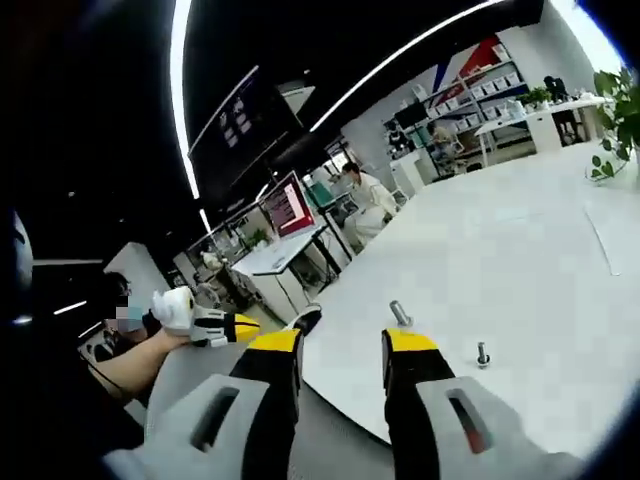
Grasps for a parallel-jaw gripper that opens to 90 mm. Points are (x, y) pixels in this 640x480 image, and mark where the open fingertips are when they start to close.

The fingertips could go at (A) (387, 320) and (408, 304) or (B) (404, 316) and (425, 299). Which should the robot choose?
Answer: A

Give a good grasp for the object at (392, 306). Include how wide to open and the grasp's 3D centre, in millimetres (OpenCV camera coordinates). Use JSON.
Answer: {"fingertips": [[389, 325], [408, 302]], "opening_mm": 63, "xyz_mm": [126, 146, 377]}

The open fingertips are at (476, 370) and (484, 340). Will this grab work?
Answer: Yes

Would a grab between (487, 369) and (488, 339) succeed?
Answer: Yes

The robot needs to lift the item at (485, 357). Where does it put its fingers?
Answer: [[480, 371], [482, 340]]

